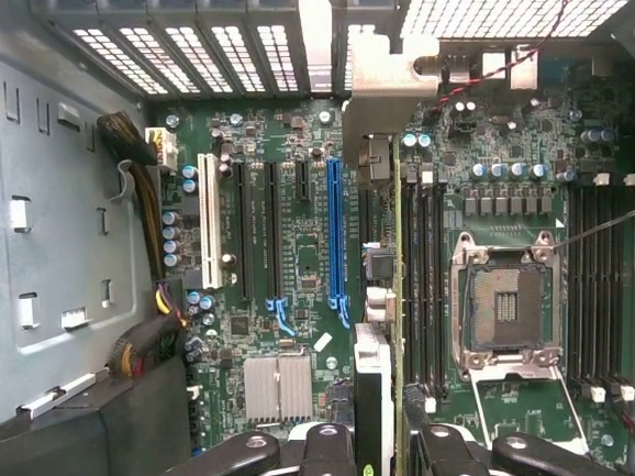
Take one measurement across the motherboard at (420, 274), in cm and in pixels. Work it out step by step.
Actual size ≈ 30.8 cm
Opposite edges: (184, 288), (631, 262)
Size in the image = √((631 - 184)² + (288 - 262)²) = 448 px
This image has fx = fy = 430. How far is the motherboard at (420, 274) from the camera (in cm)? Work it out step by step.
Distance = focal length × actual size / size in the image = 430 × 30.8 / 448 = 29.6 cm
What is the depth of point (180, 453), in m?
0.258
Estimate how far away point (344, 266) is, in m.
0.290
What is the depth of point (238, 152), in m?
0.285
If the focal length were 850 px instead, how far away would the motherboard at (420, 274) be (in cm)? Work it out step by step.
Distance = focal length × actual size / size in the image = 850 × 30.8 / 448 = 58.4 cm
